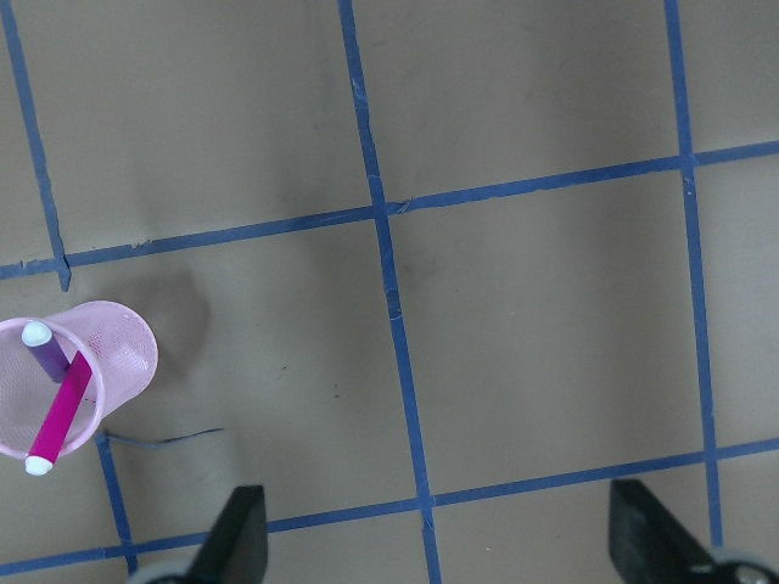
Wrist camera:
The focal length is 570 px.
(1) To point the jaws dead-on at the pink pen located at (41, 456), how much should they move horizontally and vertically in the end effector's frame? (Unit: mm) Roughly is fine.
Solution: 214mm to the left; 56mm down
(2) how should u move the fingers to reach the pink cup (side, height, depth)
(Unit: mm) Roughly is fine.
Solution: 203mm to the left; 2mm up; 226mm forward
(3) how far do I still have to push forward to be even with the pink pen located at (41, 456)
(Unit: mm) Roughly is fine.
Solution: 159mm
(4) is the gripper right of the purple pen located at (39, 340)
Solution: yes
